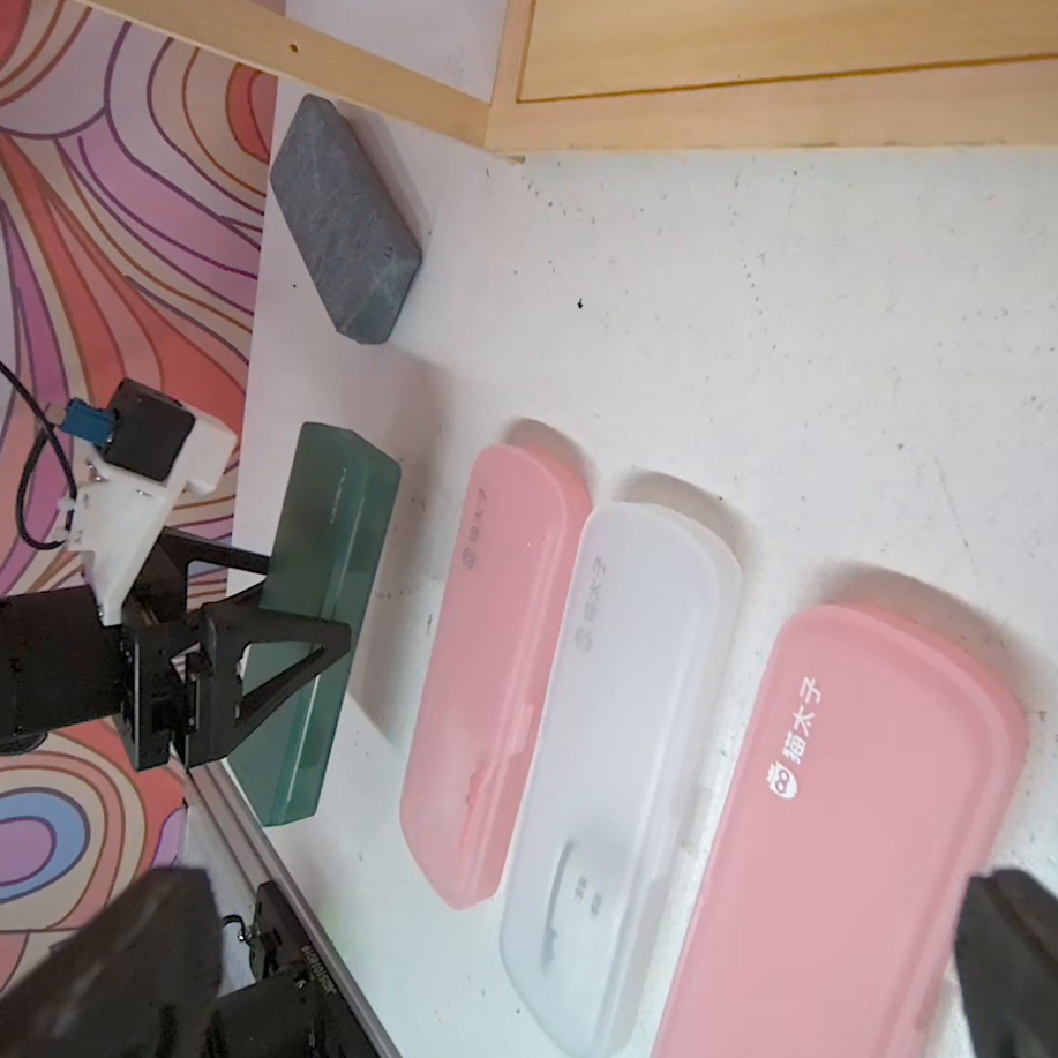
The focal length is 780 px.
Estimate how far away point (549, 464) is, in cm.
35.7
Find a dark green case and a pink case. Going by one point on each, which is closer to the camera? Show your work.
Dark green case: pixel (340, 496), depth: about 40.9 cm
Pink case: pixel (525, 511), depth: about 36.5 cm
Compare the depths: 36.5 < 40.9
Answer: pink case
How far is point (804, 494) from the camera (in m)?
0.268
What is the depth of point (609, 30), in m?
0.313
